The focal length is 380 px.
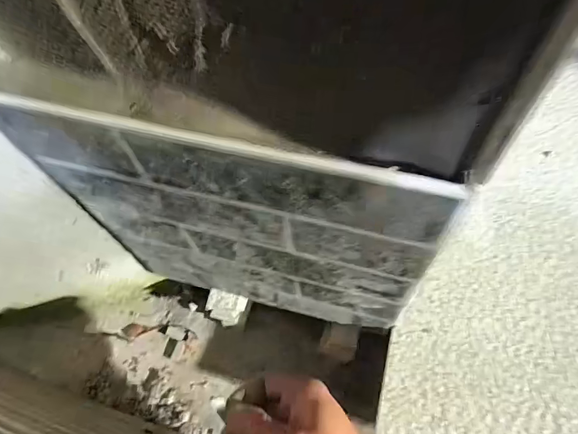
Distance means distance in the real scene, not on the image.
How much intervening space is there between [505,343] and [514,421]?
0.073 m

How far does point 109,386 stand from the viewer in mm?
498

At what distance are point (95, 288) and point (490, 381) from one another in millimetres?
488

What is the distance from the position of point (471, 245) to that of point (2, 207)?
0.592 m

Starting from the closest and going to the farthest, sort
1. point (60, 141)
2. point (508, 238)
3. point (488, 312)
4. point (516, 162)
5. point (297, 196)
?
point (297, 196) < point (60, 141) < point (488, 312) < point (508, 238) < point (516, 162)

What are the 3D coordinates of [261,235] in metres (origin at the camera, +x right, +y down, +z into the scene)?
(-0.021, 0.014, 0.295)

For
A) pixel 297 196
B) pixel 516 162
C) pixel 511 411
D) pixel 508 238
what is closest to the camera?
pixel 297 196

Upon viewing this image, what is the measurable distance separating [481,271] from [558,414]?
0.156 meters

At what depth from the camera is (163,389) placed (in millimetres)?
497

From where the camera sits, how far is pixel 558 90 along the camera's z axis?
557 millimetres

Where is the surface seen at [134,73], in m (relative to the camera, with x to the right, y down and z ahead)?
(-0.084, -0.079, 0.212)

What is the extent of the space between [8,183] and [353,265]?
1.545ft

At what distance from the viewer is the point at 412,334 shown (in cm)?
40.1

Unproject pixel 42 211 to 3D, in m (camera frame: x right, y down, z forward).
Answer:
(-0.228, -0.005, 0.366)

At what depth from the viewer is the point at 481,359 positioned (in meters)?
0.384

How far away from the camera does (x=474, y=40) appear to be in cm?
74.5

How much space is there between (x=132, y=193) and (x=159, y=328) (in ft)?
0.979

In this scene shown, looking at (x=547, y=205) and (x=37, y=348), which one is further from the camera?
(x=37, y=348)

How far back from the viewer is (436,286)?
428 millimetres

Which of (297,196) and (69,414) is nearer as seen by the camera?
(297,196)

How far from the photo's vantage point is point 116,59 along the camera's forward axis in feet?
0.680

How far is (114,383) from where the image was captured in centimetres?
50.0

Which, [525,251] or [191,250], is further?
[525,251]
